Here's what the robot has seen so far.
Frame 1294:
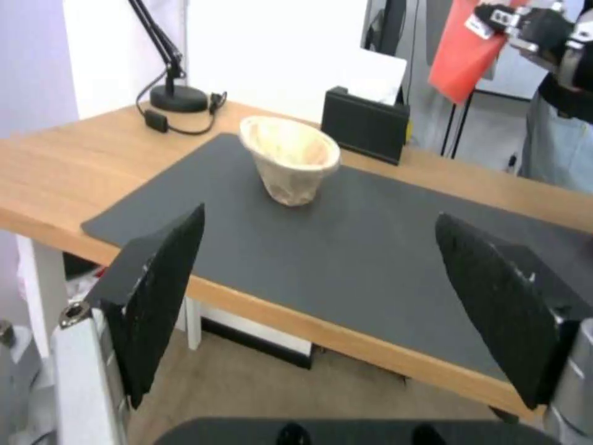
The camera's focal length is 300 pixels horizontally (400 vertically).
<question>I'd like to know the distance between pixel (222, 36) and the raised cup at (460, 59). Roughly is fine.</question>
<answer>The 3D distance between pixel (222, 36) and the raised cup at (460, 59) comes to 27 inches.</answer>
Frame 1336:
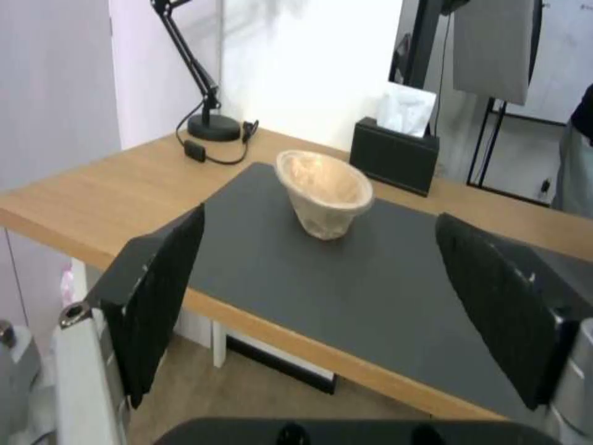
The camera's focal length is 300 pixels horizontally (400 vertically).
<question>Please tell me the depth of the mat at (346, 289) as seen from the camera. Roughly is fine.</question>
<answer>The range from the camera to the mat at (346, 289) is 15 inches.</answer>
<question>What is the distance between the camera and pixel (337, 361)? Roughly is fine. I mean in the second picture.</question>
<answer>The camera is separated from pixel (337, 361) by 12 inches.</answer>
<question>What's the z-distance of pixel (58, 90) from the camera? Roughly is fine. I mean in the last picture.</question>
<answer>The camera sees pixel (58, 90) at a depth of 35 inches.</answer>
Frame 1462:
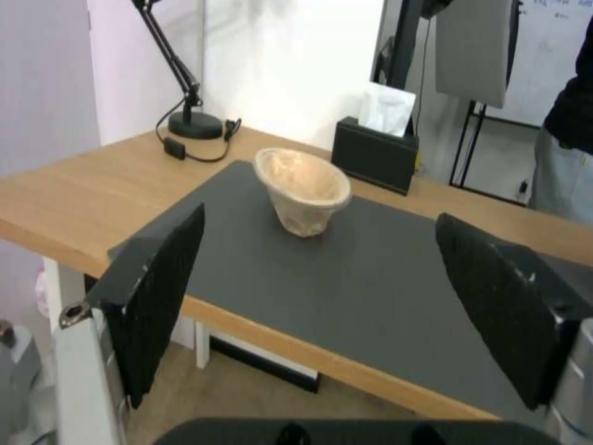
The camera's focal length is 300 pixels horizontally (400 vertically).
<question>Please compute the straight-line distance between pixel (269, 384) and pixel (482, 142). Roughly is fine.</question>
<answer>The direct distance between pixel (269, 384) and pixel (482, 142) works out to 102 inches.</answer>
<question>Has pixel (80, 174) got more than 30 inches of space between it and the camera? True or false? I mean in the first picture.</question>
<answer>false</answer>
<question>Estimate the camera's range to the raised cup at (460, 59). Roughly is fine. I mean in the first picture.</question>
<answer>The range from the camera to the raised cup at (460, 59) is 17 inches.</answer>
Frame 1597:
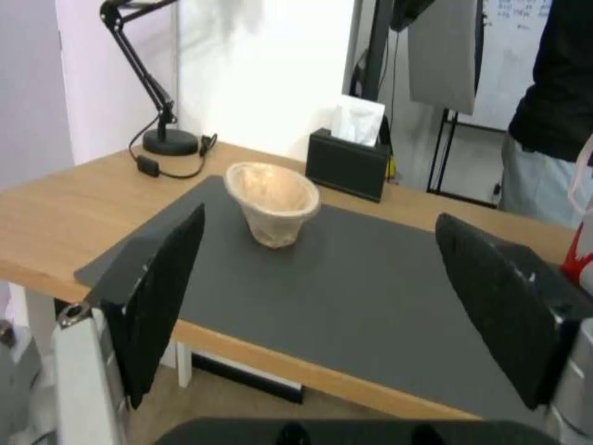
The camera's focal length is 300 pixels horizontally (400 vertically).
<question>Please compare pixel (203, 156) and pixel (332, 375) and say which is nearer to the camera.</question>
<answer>Comparing how far pixel (203, 156) and pixel (332, 375) are from the camera, the nearer is pixel (332, 375).</answer>
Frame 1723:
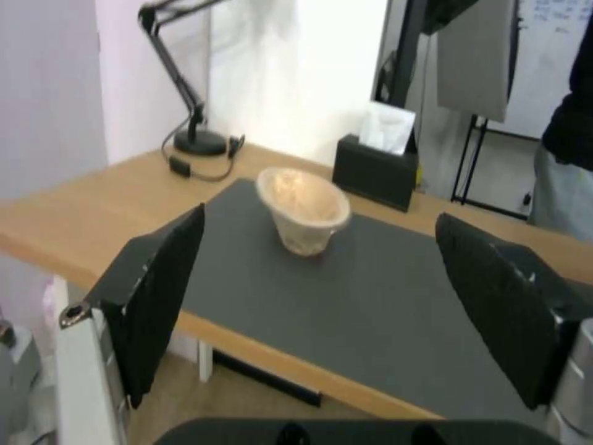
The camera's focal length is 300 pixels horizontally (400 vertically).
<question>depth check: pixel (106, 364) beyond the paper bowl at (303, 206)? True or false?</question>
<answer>false</answer>
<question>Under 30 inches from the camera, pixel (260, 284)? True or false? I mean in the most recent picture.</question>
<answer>true</answer>
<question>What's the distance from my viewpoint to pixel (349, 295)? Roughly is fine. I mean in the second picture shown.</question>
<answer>From the lens, pixel (349, 295) is about 15 inches away.</answer>
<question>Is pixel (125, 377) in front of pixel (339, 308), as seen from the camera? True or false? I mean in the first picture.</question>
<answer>true</answer>
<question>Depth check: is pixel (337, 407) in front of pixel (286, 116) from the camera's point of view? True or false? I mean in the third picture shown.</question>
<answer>false</answer>
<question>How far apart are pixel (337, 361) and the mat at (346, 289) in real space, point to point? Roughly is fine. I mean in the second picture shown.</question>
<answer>A straight line from pixel (337, 361) to the mat at (346, 289) would be 4 inches long.</answer>
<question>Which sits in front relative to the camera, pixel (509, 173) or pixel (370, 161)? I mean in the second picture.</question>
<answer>In the depth comparison of pixel (509, 173) and pixel (370, 161), the closer one is pixel (370, 161).</answer>
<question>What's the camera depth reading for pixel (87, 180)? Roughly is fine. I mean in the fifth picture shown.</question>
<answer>From the lens, pixel (87, 180) is about 23 inches away.</answer>
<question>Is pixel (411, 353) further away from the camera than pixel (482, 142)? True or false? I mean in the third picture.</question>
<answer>false</answer>
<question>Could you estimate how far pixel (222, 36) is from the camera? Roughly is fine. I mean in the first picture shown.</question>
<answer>Measured from the camera, pixel (222, 36) is 35 inches away.</answer>
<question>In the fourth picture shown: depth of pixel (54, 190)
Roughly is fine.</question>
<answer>As far as I can tell, pixel (54, 190) is 21 inches from the camera.</answer>
